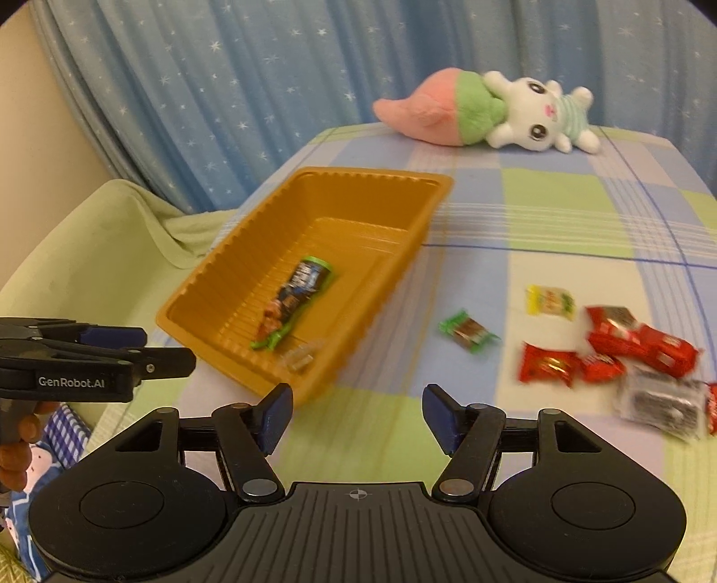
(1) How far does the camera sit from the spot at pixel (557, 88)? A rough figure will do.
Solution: 37 cm.
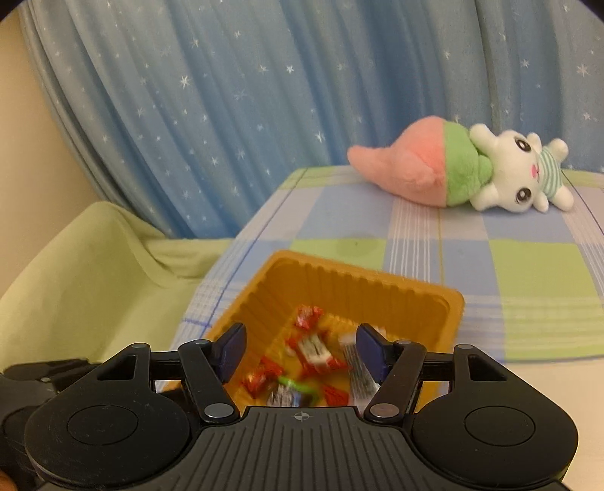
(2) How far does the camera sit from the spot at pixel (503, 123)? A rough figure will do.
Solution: 41 cm.
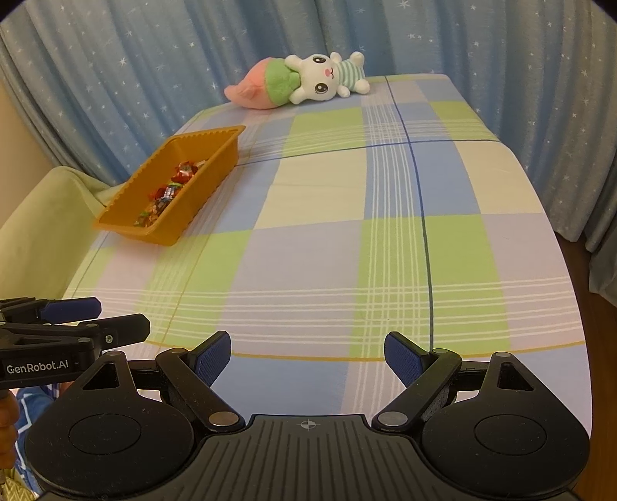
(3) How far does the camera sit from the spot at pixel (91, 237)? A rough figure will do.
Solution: 116 cm.
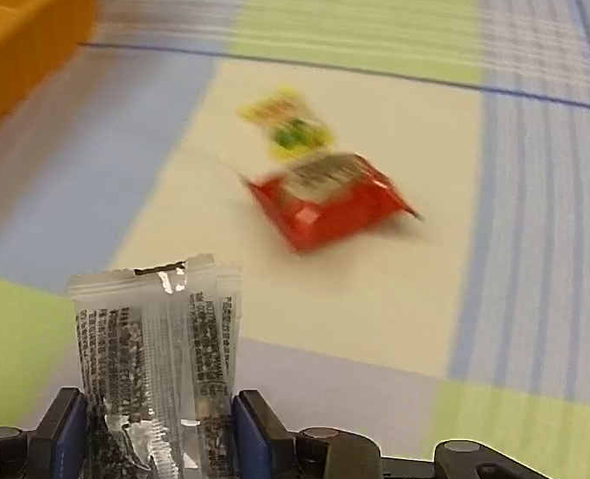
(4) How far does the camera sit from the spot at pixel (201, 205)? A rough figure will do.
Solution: 29 cm.
